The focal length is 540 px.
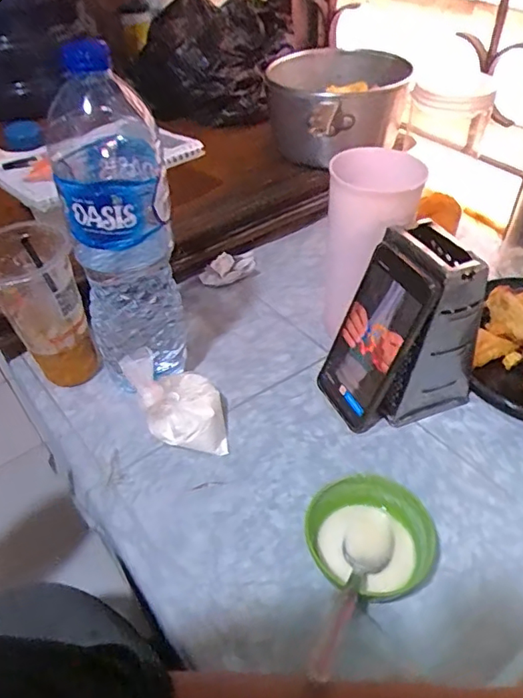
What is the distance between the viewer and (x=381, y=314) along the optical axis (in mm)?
476

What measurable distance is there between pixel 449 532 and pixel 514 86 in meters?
0.590

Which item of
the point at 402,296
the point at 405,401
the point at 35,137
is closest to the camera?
the point at 402,296

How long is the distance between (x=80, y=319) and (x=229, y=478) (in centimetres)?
21.2

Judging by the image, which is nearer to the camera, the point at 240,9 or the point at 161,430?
the point at 161,430

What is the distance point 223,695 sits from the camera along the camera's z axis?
315 millimetres

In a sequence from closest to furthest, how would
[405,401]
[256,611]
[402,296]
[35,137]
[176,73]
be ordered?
[256,611] → [402,296] → [405,401] → [176,73] → [35,137]

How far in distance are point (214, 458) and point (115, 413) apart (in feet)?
0.408

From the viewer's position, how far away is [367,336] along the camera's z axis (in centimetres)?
49.1

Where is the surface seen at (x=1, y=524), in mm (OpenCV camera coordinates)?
(-672, 453, 1379)

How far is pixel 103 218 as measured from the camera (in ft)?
1.354

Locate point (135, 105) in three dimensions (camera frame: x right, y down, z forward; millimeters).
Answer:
(-100, -195, 431)

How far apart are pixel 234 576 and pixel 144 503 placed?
0.350ft

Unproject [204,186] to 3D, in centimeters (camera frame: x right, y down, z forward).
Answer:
(-7.5, -21.2, 70.6)

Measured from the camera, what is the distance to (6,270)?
0.470 metres

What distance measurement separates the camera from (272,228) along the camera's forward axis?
748mm

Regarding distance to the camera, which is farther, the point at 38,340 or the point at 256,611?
the point at 38,340

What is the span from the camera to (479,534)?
44.1 cm

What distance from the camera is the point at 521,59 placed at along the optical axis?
0.689 meters

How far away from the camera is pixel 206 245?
689 mm

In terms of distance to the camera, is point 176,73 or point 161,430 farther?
point 176,73

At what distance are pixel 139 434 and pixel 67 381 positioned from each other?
0.338 ft

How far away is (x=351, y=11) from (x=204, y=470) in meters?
0.750
